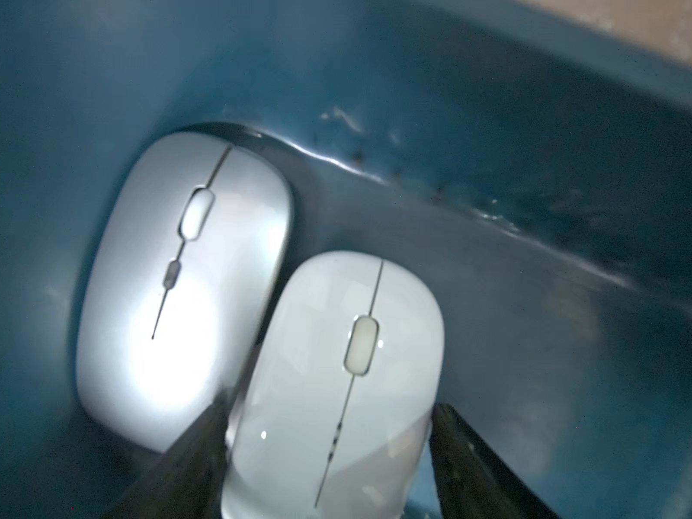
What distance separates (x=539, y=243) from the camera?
0.363 ft

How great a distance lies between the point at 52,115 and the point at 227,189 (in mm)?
43

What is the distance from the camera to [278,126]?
0.333ft

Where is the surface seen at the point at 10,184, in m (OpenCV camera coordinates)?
(-0.081, -0.017, 0.065)

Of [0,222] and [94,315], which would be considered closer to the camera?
[0,222]

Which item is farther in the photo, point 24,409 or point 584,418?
point 584,418

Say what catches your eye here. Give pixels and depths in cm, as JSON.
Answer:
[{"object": "white mouse", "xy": [336, 382], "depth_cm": 8.3}, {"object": "silver mouse", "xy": [188, 279], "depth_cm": 8.8}]

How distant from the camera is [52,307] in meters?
0.086

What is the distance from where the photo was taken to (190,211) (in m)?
0.087

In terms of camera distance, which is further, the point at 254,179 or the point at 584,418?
the point at 584,418

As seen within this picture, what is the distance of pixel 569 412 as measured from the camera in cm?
11.8

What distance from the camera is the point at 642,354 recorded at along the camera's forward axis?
4.54 inches

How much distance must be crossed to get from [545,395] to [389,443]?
73 mm

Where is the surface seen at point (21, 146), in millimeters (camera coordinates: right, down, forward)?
(-77, -25, 64)

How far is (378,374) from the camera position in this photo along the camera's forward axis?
83mm

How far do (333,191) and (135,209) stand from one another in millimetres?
67

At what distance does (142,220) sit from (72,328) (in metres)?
0.044

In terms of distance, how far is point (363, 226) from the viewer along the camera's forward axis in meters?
0.112
